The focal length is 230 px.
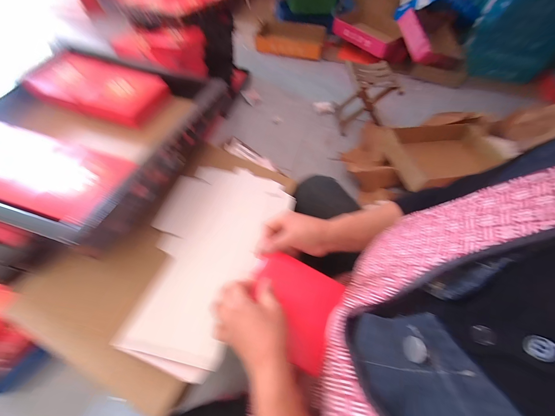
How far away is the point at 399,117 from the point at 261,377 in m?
1.611

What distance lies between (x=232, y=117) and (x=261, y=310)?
4.089ft

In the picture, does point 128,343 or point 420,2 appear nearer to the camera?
point 128,343

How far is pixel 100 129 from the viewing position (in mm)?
500

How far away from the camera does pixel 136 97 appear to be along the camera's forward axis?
20.21 inches

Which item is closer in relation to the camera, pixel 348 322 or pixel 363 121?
pixel 348 322

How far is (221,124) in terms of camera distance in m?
1.306

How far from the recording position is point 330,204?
494mm

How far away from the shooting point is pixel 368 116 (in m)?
1.324

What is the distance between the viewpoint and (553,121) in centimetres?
112.4

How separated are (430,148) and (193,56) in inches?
46.96

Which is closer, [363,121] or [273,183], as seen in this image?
[273,183]

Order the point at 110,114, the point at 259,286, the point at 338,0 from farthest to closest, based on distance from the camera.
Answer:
1. the point at 338,0
2. the point at 110,114
3. the point at 259,286

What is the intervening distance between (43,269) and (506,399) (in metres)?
0.553

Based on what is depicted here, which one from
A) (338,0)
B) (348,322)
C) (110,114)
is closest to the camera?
(348,322)

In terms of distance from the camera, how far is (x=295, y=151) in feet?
4.041

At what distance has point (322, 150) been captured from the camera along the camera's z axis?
4.034ft

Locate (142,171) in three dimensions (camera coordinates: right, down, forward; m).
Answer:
(-0.213, -0.057, 0.369)

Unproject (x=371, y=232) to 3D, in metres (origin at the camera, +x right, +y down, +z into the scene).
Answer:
(0.143, 0.037, 0.352)

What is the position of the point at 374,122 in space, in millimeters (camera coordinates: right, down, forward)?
(536, -475, 1294)

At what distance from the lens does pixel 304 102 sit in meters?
1.502

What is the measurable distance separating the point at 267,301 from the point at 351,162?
93.2 centimetres

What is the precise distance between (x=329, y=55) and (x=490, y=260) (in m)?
2.115
